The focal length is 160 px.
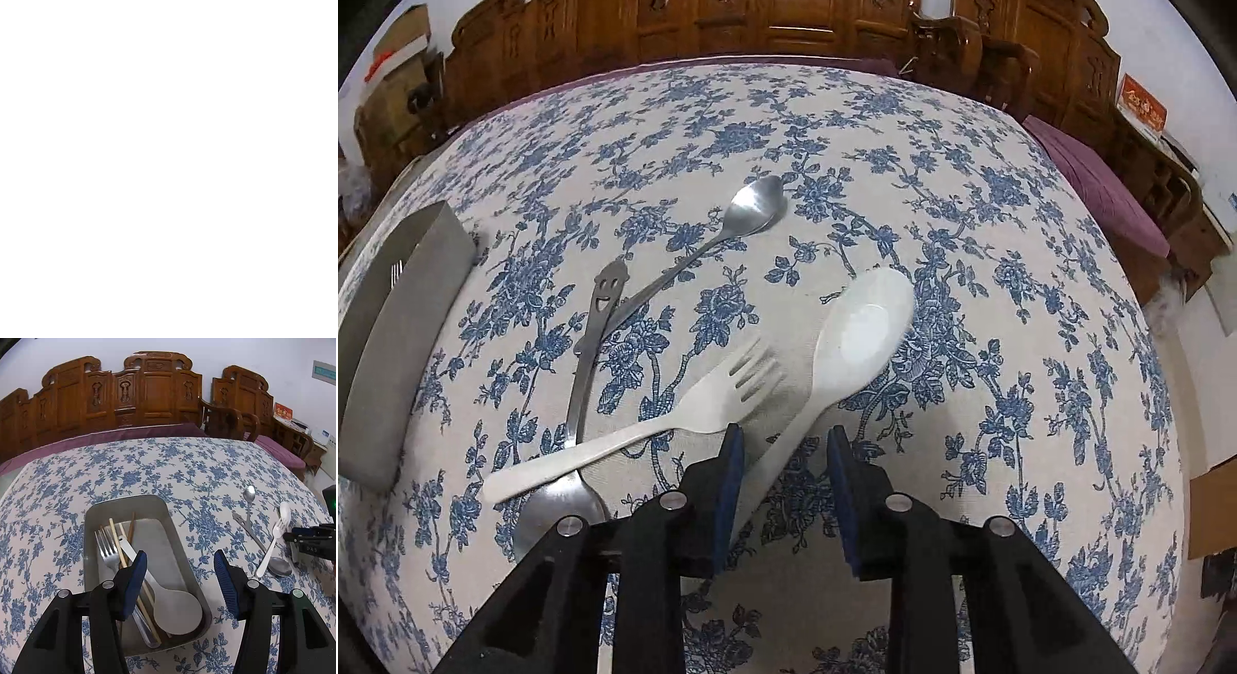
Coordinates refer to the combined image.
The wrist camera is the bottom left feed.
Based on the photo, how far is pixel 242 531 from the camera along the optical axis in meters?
0.268

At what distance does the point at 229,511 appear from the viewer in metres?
0.305

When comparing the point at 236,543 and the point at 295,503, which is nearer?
the point at 236,543

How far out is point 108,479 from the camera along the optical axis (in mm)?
367

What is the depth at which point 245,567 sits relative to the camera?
0.706 ft

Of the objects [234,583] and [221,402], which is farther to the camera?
[221,402]

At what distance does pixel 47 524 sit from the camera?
0.844 ft

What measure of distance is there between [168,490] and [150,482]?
1.90 inches

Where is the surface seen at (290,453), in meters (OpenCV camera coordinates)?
(0.980, -0.450, 0.955)

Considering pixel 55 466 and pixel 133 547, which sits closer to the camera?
pixel 133 547

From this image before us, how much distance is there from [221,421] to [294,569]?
2.860 feet

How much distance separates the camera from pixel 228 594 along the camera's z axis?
0.077m

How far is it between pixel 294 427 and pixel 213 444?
142.1 centimetres

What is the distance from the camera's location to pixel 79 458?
457 mm

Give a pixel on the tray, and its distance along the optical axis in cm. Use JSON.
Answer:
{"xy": [155, 504], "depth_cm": 25.3}

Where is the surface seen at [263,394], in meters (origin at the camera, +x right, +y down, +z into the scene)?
(0.893, -1.112, 1.055)

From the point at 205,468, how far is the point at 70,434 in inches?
44.08

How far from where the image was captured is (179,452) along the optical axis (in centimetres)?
48.9
